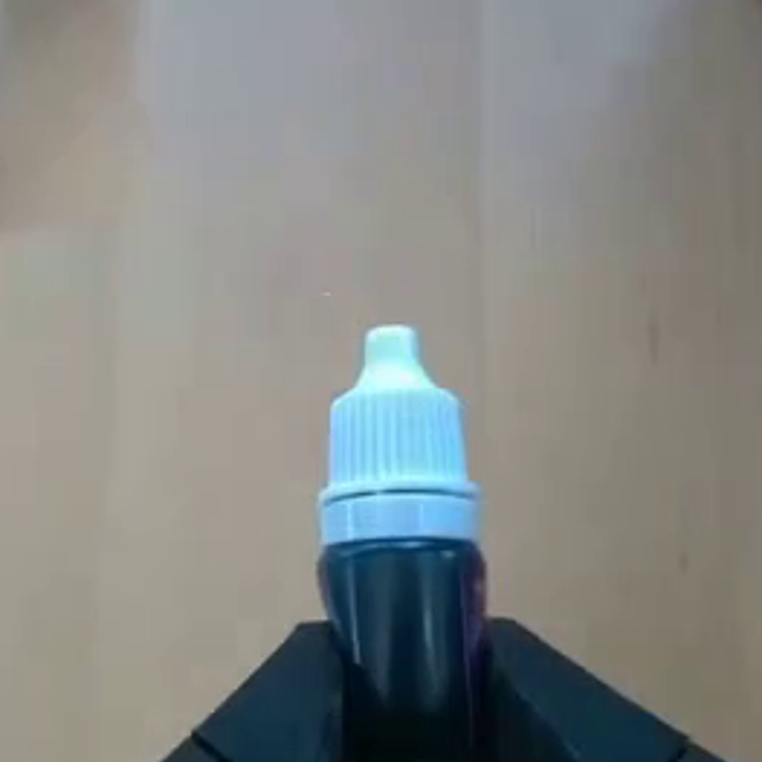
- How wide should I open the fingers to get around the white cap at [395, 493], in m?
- 0.014 m
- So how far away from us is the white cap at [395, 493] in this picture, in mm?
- 96 mm
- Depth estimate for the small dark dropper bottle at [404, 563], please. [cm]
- 9.3 cm
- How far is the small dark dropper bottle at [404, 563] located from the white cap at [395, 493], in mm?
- 7 mm
